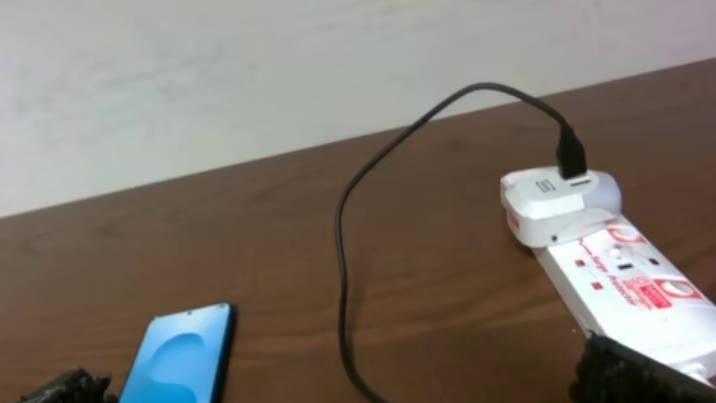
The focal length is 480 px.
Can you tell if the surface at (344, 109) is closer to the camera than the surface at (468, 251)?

nope

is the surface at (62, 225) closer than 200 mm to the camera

nope

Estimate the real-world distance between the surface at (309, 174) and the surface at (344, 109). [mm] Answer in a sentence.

The segment joining the surface at (309, 174) and the surface at (344, 109) has a length of 101 mm.

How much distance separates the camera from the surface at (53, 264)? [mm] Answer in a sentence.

Along the camera's viewing axis, the surface at (53, 264) is 475 mm out.

